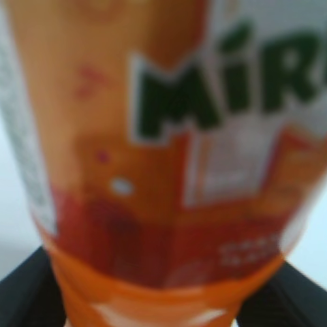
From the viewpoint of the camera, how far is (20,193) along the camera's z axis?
0.608 feet

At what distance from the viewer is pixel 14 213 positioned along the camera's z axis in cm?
17.6

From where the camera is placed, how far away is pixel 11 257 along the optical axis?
0.520 ft

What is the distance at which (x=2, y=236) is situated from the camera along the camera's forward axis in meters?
0.166

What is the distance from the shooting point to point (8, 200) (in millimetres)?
181

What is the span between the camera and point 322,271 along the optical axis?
0.166 meters
